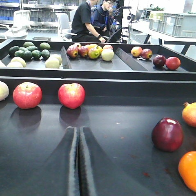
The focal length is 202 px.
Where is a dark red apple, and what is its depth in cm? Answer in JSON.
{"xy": [167, 135], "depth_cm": 50.7}
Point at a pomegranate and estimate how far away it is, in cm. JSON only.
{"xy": [195, 114], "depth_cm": 62.0}
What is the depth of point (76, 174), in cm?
10.1
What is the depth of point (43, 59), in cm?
134.1
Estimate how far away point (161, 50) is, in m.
1.565
